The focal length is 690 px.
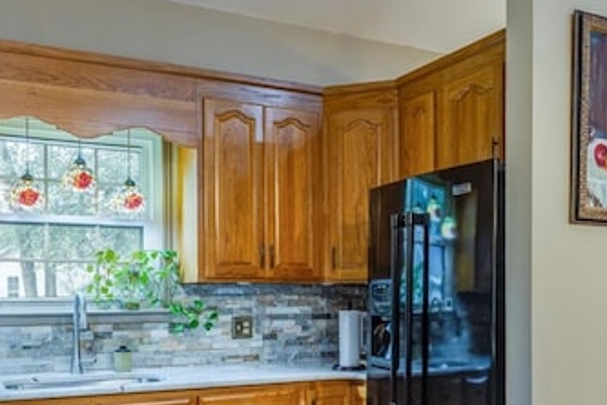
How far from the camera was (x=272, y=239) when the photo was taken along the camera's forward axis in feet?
11.6

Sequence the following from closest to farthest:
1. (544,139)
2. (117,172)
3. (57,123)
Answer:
1. (544,139)
2. (57,123)
3. (117,172)

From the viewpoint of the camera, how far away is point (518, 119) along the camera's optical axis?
2.39 meters

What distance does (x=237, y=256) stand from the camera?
3.46m

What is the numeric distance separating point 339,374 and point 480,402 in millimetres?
1058

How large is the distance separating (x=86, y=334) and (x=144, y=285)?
1.24 feet

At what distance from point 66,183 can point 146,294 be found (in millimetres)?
677

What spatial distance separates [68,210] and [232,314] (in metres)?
1.02

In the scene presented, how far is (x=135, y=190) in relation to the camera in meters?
3.54

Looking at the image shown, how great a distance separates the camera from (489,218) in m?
2.40

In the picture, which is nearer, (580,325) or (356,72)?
(580,325)

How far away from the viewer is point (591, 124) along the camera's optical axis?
244 cm

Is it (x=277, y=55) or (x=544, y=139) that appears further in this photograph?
(x=277, y=55)

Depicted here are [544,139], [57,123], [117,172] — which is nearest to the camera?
[544,139]

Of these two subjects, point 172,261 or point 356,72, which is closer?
point 172,261

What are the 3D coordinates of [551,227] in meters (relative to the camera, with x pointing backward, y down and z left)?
(-2.33, 0.09, -0.82)

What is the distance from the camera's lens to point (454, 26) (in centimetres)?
427

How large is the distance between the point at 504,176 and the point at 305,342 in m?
1.87

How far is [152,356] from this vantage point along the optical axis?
351 cm

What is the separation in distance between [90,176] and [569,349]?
2.25 m

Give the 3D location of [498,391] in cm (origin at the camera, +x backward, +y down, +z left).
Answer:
(-233, 64, -66)

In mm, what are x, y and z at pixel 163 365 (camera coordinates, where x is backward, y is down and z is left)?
(-3528, 855, 736)

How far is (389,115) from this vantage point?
3735 millimetres
